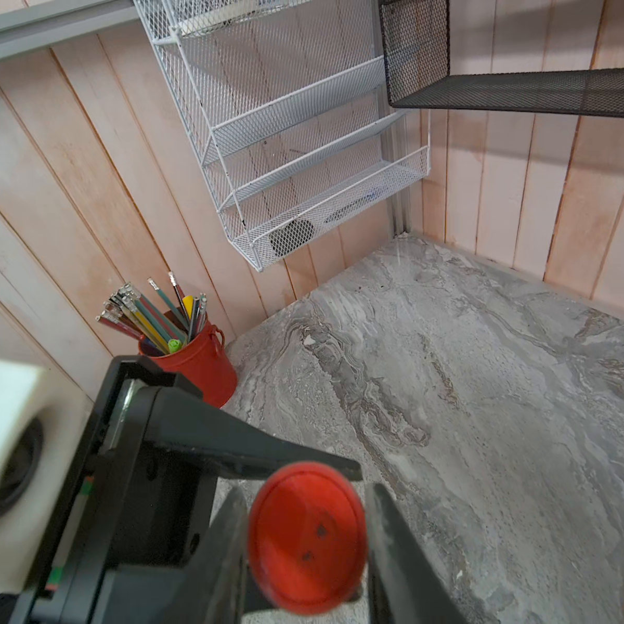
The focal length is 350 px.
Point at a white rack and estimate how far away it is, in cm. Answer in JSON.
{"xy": [272, 68], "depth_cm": 52.0}
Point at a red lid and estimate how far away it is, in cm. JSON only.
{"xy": [307, 547], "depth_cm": 8.4}
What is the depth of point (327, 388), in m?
0.477
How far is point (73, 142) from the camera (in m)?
0.442
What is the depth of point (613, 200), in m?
0.423
